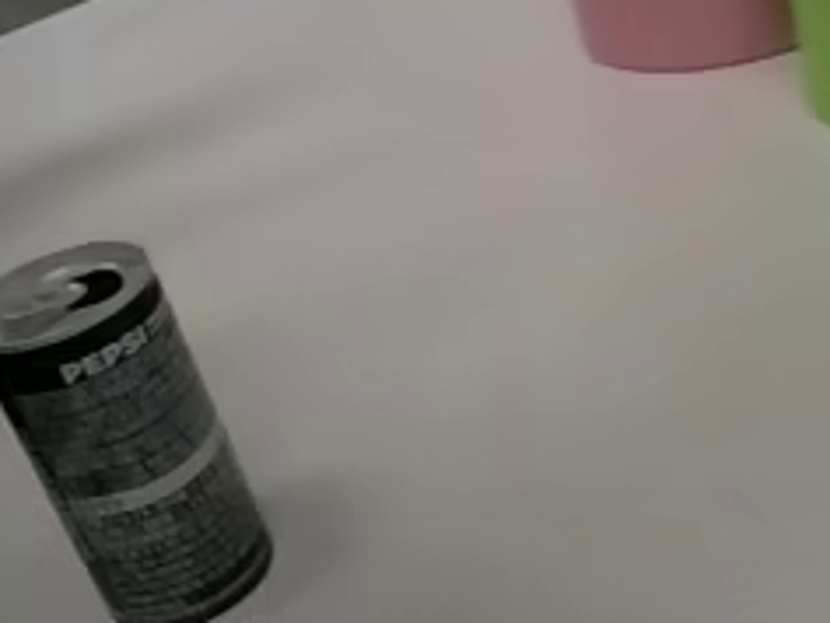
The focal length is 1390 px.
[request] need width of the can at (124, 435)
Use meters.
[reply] Close to 0.049 m.
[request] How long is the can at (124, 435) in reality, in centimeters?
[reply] 11.2 cm or so.
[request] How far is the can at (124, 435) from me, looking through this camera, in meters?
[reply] 0.357 m, roughly.
